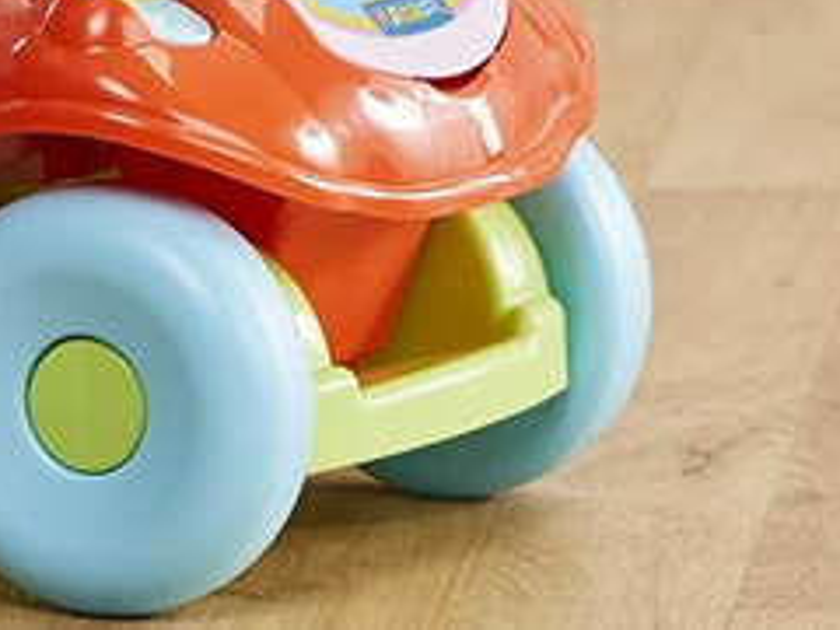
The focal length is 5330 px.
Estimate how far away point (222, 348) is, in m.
1.541
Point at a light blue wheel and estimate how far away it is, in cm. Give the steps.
Pixel: (176, 386)
Opposite edges: (36, 197), (187, 600)
Size in pixels = sqrt((187 - 36)^2 + (600 - 197)^2) = 430 px
Actual size ≈ 12.6 cm
Depth = focal length * actual size / size in pixels = 5330 * 12.6 / 430 = 156.2 cm
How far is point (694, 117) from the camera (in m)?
2.194
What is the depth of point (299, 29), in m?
1.577
